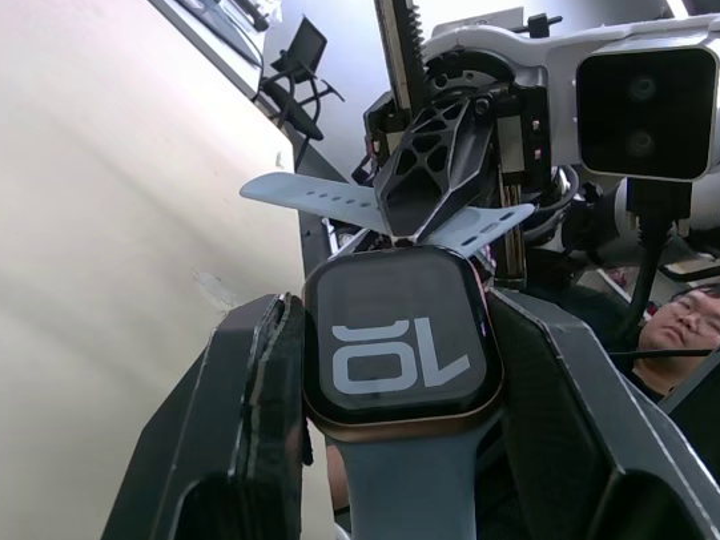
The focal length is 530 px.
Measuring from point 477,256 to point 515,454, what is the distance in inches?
1.76

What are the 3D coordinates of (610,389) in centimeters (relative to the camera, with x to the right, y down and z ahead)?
(3.1, 1.5, 6.5)

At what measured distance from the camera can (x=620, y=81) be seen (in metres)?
0.156

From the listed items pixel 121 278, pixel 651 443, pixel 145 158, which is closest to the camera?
pixel 651 443

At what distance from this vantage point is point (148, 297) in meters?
0.229

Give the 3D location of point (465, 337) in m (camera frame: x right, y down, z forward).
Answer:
(0.018, 0.012, 0.089)

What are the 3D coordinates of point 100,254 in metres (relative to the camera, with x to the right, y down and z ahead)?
(-0.113, -0.006, 0.221)

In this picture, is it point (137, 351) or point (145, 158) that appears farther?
point (145, 158)

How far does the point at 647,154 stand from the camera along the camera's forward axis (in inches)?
6.36

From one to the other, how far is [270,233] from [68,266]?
21.6cm

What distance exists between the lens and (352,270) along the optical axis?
0.103m

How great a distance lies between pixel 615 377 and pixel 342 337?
4.4cm

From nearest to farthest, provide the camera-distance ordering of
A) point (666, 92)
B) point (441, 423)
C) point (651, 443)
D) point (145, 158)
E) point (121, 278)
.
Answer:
point (651, 443) → point (441, 423) → point (666, 92) → point (121, 278) → point (145, 158)

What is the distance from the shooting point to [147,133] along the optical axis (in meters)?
0.349

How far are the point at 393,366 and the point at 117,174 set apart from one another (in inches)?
9.82

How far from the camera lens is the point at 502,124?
0.161 metres

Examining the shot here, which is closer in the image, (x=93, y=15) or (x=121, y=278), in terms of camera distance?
(x=121, y=278)

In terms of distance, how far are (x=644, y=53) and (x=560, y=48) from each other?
2.8 cm

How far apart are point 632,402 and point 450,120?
0.101m

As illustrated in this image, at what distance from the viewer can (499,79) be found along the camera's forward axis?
16.9 cm

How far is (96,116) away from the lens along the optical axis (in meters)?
0.308

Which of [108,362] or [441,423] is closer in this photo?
[441,423]

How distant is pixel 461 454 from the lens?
8.5 cm
